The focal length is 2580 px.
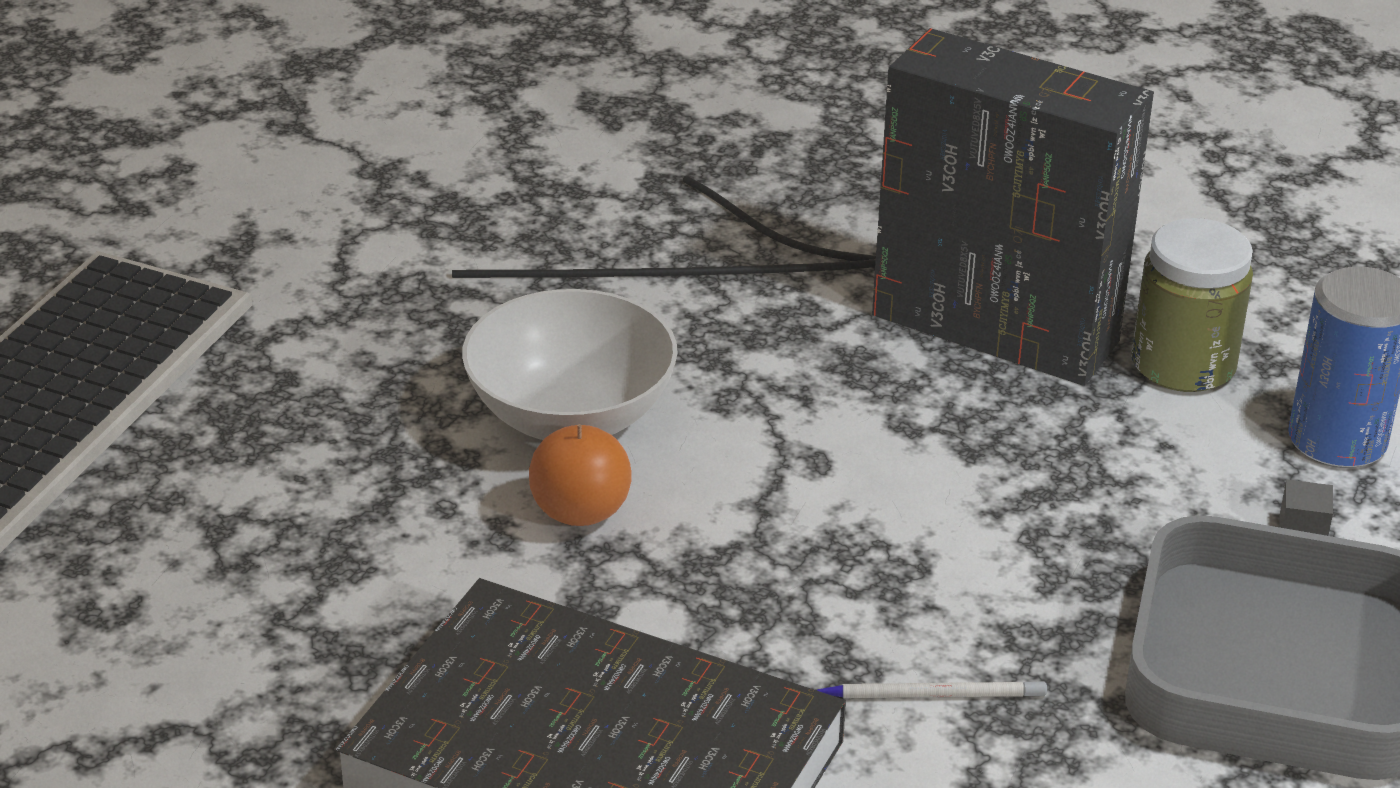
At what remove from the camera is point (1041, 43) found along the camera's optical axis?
216.8 centimetres

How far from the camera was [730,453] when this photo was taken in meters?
1.716

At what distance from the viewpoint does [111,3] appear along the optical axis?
7.220ft

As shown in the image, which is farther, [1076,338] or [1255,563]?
[1076,338]

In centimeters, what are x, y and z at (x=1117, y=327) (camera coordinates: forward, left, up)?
(180.7, -29.2, 4.7)

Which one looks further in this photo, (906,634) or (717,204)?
(717,204)

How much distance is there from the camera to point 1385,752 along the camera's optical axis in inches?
57.80

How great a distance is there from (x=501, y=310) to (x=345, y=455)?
0.148 metres

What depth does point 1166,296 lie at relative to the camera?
173.5 cm

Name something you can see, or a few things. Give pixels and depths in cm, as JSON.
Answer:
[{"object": "bowl", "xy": [569, 360], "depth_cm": 177.8}, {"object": "box", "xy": [1008, 203], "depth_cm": 173.2}]

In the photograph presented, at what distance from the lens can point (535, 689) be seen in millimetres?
1482

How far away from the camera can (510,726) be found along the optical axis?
1.458 m

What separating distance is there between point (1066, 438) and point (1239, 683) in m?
0.252

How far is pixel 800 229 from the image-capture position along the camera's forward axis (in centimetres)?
193.4

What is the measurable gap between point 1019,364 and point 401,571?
468 mm

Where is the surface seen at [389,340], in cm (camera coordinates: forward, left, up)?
(181.3, 21.8, 3.8)

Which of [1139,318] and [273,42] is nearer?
[1139,318]

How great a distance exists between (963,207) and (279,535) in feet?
1.668
